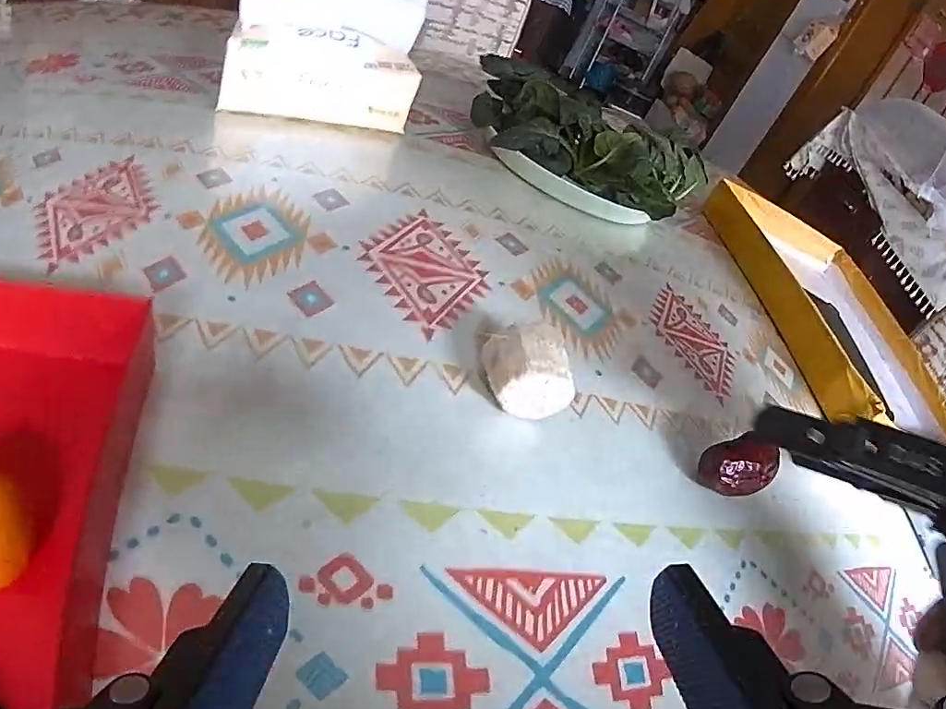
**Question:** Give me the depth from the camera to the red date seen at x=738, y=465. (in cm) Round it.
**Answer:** 25 cm

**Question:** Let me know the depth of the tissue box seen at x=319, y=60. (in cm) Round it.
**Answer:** 31 cm

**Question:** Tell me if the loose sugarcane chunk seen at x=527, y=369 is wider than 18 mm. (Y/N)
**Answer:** Y

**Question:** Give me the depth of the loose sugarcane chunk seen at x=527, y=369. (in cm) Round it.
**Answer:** 23 cm

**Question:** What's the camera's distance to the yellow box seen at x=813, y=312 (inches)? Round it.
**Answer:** 15 in

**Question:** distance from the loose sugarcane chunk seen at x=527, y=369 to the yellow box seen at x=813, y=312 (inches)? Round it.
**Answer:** 12 in

